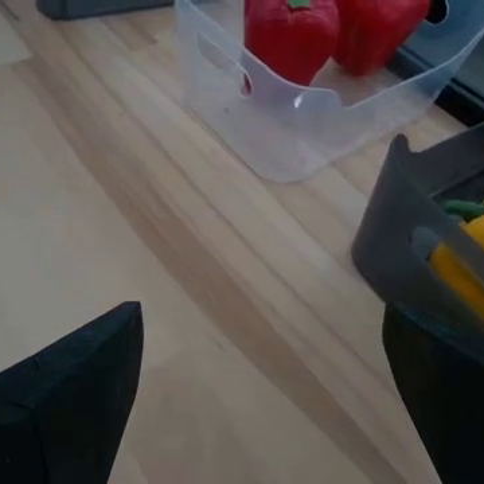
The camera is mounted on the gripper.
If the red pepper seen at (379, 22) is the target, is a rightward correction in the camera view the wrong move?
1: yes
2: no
2: no

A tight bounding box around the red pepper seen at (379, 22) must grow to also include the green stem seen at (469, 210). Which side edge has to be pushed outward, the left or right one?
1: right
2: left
1: right

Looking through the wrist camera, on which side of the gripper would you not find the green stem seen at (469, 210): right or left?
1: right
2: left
2: left

